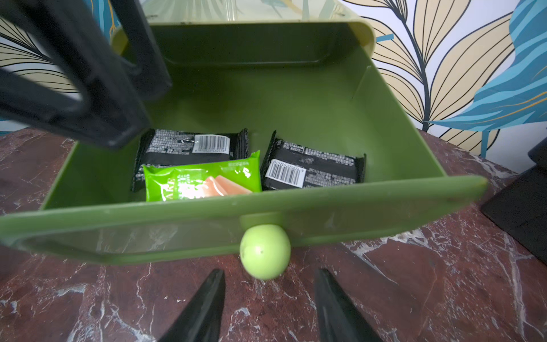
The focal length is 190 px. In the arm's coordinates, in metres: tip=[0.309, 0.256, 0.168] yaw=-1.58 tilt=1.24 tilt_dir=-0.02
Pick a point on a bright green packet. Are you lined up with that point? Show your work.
Bright green packet: pixel (177, 182)
Going straight down, the gripper lands at: (270, 278)
Offset right in the image: about -0.056 m
Offset up in the image: about 0.044 m
Image right, in the arm's axes = (cos(yaw), sin(yaw)) = (cos(-1.58), sin(-1.58)) = (-0.009, -1.000)
Image up, in the arm's axes = (-sin(yaw), cos(yaw)) = (1.000, -0.009)
Move = offset right * image right + offset up * image up = -0.056 * (-0.009, -1.000) + 0.044 * (1.000, -0.009) = (0.045, 0.056) m
Goal = tip + move = (0.309, 0.256) + (0.045, 0.056) = (0.354, 0.312) m
Distance to move = sqrt(0.045^2 + 0.056^2) = 0.072 m
Lined up (within 0.02 m)? 0.072 >= 0.02, so no
